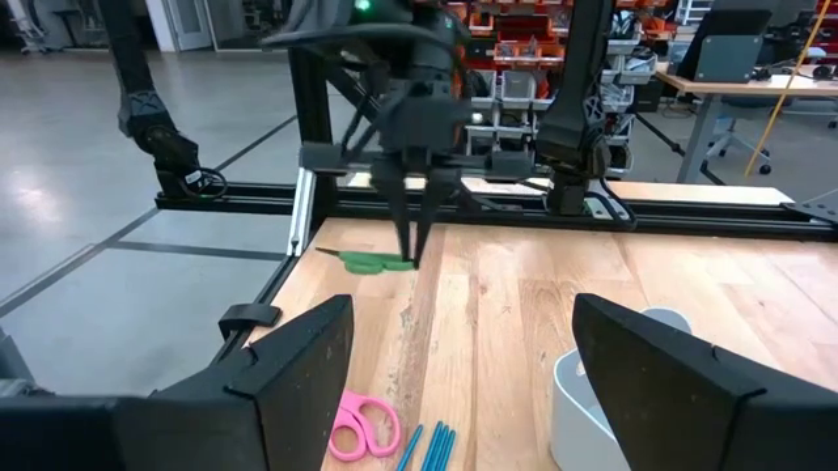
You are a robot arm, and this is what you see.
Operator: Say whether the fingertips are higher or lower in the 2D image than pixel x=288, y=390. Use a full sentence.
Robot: The fingertips are higher in the 2D image.
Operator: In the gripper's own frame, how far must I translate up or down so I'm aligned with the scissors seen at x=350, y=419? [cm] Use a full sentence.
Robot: The up/down offset of the scissors seen at x=350, y=419 from the tool axis, in the end effector's frame, is 20 cm down.
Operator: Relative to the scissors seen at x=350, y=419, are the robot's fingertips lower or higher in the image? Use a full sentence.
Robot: In the image, the robot's fingertips appear higher than the scissors seen at x=350, y=419.
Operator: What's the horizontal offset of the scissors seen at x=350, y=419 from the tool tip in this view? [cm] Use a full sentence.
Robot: The left/right gap between the gripper fingers and the scissors seen at x=350, y=419 measures 7 cm left.
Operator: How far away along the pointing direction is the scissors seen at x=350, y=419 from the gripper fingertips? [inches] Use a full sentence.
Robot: Only counting the approach direction, the scissors seen at x=350, y=419 is forward of the fingertip plane by 7 in.
